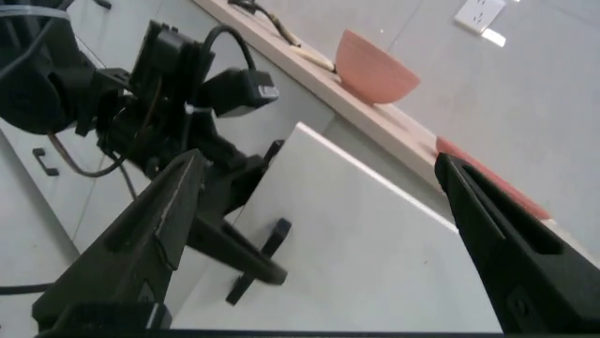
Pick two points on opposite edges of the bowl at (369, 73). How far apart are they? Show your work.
Real span ≈ 12.4 cm
Edges: (336, 52), (404, 96)
Span in the image = √((404 - 336)² + (96 - 52)²) = 81 px
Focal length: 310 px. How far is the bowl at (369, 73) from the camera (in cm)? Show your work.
Distance = focal length × real span / span in the image = 310 × 12.4 / 81 = 47.5 cm
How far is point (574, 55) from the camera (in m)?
0.704
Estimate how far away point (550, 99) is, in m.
0.732
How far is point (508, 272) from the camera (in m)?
0.080
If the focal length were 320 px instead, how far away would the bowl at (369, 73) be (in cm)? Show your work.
Distance = focal length × real span / span in the image = 320 × 12.4 / 81 = 49.0 cm
